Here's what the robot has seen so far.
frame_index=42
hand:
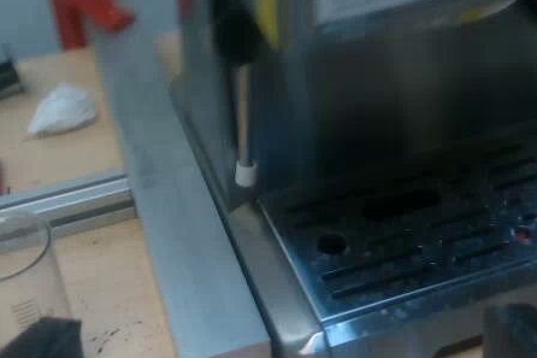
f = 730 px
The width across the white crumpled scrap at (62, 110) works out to 56 millimetres.
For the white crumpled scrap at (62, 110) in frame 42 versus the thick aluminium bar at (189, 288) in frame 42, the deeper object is the white crumpled scrap.
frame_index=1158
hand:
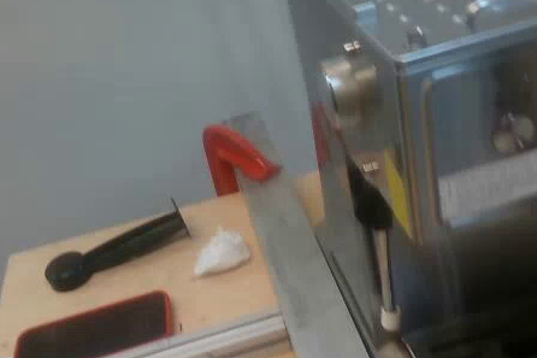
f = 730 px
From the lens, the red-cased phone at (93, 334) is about 667 millimetres away.
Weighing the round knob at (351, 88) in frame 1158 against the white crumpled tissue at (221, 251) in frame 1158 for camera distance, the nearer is the round knob.
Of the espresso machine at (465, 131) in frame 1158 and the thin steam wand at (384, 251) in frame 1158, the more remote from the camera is the thin steam wand.
